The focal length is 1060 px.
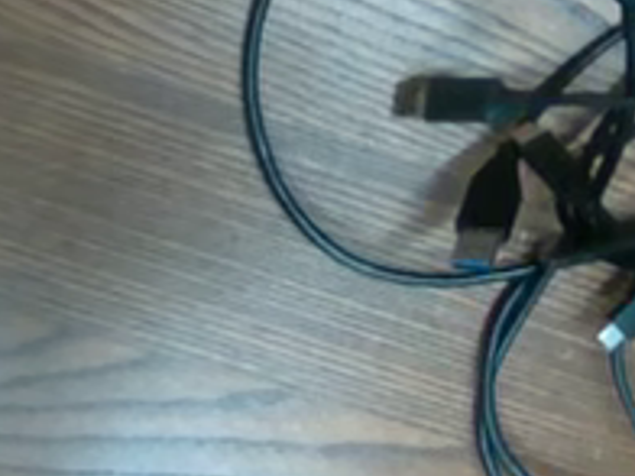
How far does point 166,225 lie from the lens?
1.175ft

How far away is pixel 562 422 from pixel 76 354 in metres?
0.18

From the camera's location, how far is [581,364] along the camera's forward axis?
0.39 metres

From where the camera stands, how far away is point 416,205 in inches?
14.43

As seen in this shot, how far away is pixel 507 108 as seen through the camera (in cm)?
36.0

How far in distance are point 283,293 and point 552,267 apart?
9.3cm

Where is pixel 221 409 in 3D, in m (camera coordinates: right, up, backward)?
(-0.035, -0.062, -0.377)

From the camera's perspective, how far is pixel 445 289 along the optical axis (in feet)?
1.24

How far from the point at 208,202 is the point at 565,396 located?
148mm

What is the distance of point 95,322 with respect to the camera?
0.36 m

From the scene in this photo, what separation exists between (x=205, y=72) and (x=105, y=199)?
0.05m

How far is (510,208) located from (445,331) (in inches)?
2.48

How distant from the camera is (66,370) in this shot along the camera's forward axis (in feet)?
1.20

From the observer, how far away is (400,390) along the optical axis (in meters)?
0.38

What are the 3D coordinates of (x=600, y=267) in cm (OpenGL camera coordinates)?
(9.8, -1.0, -38.0)

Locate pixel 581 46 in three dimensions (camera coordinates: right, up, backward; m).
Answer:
(0.086, 0.063, -0.360)

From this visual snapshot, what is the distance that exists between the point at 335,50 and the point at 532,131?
2.79 inches

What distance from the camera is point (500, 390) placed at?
388 mm
